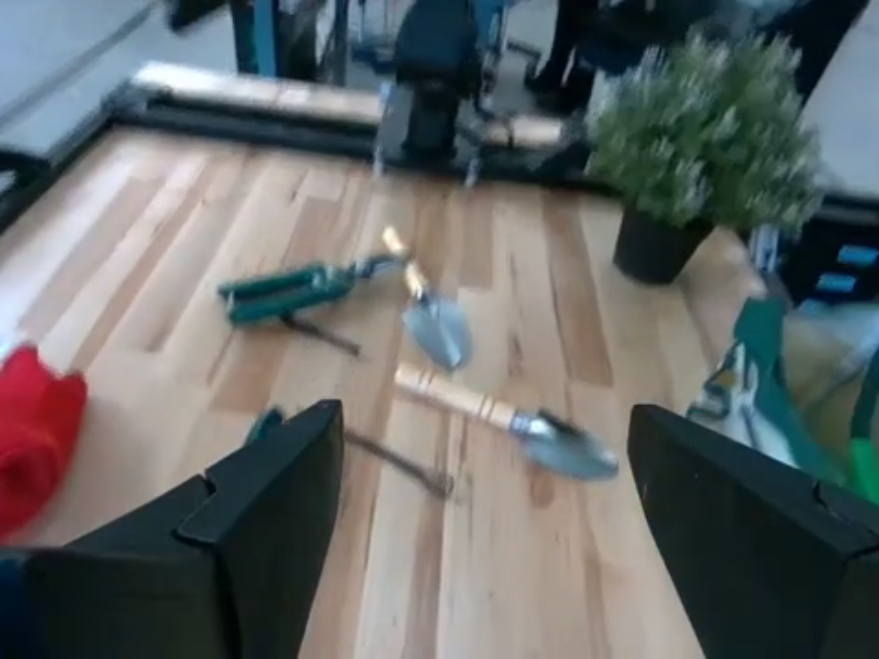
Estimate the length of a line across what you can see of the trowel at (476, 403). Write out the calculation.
True size ≈ 17.6 cm
Endpoints: (400, 366), (615, 473)
Size in the image = √((615 − 400)² + (473 − 366)²) = 240 px
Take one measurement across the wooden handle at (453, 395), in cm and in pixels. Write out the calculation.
True size ≈ 9.5 cm
Endpoints: (395, 371), (512, 420)
Size in the image = √((512 − 395)² + (420 − 371)²) = 127 px
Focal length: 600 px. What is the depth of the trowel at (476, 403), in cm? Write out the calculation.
Distance = focal length × true size / size in the image = 600 × 17.6 / 240 = 44.0 cm
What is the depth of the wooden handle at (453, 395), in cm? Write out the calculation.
Distance = focal length × true size / size in the image = 600 × 9.5 / 127 = 44.9 cm
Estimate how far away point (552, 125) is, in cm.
80.2
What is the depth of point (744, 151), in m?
0.456
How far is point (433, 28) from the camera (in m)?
0.596
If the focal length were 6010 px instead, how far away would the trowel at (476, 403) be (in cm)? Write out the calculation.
Distance = focal length × true size / size in the image = 6010 × 17.6 / 240 = 440.7 cm
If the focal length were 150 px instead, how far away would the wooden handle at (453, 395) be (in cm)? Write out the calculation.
Distance = focal length × true size / size in the image = 150 × 9.5 / 127 = 11.2 cm
